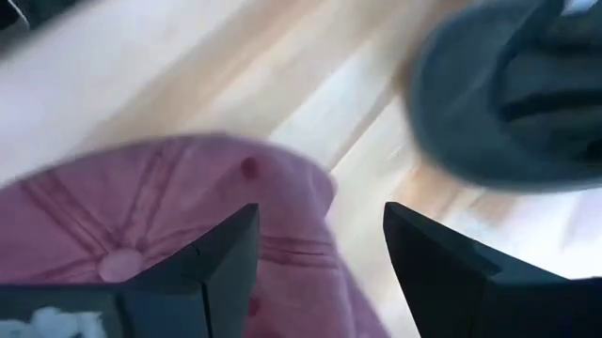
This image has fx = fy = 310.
**Question:** How far away from the fingertips is the crown near (122,230) (cm)?
**Answer:** 12.6cm.

